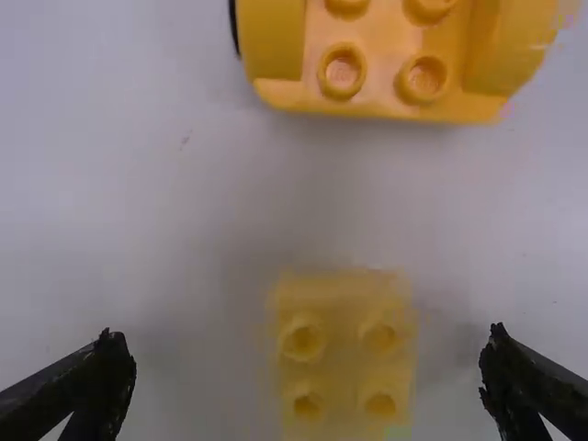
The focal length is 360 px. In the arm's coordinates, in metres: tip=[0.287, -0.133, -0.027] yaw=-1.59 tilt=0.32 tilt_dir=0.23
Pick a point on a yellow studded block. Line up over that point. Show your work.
Yellow studded block: pixel (345, 353)
Going straight down, the gripper lands at: (303, 354)
Error right in the image ≈ 0.011 m
Error up in the image ≈ 0.005 m
Image right, in the arm's axes = (cos(yaw), sin(yaw)) = (cos(-1.59), sin(-1.59)) = (-0.019, -1.000)
Image up, in the arm's axes = (-sin(yaw), cos(yaw)) = (1.000, -0.019)
Move = error right × image right + error up × image up = 0.011 × (-0.019, -1.000) + 0.005 × (1.000, -0.019) = (0.005, -0.011) m
Goal = tip + move = (0.287, -0.133) + (0.005, -0.011) = (0.292, -0.144) m
Distance to move = √(0.005² + (-0.011)²) = 0.012 m
Lined up before the move (within 0.02 m)? 0.012 < 0.02, so yes
